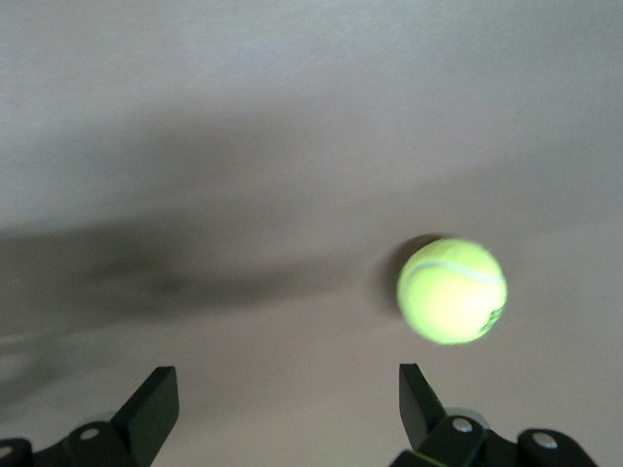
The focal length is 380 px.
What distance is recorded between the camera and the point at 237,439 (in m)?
0.337

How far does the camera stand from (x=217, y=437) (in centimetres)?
33.3

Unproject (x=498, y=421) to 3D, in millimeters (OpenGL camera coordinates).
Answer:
(180, -182, -364)

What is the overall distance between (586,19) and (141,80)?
265 millimetres

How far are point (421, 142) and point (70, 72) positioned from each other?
0.691 feet

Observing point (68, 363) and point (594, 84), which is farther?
point (68, 363)

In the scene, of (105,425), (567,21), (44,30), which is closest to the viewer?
(105,425)

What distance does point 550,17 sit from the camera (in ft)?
0.729

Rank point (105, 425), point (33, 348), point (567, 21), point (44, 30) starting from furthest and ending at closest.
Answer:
1. point (33, 348)
2. point (567, 21)
3. point (44, 30)
4. point (105, 425)

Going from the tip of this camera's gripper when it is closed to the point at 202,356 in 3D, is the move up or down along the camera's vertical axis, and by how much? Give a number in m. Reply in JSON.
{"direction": "down", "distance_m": 0.036}

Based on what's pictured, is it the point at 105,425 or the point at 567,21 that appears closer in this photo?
the point at 105,425

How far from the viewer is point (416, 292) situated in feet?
0.786

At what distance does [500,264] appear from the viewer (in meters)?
0.289

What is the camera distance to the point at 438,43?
222 mm

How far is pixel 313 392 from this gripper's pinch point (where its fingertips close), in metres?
0.177

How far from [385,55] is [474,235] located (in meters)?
0.142

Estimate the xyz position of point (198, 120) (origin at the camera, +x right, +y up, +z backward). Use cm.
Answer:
(-6.9, 6.9, -22.5)

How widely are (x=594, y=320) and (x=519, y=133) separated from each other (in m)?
0.192

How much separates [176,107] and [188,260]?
101 millimetres

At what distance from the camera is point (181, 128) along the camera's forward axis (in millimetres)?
226

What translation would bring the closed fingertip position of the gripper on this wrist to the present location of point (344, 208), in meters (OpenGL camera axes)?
(0.031, 0.078, -0.094)

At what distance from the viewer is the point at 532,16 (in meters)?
0.221

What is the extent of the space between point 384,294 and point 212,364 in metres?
0.147

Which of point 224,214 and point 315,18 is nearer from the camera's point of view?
point 315,18

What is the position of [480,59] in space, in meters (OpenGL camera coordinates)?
(0.102, 0.107, -0.228)

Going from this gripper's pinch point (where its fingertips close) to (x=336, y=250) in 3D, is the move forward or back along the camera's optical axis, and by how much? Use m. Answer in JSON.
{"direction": "forward", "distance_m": 0.106}

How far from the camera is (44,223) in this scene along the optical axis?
0.788 ft
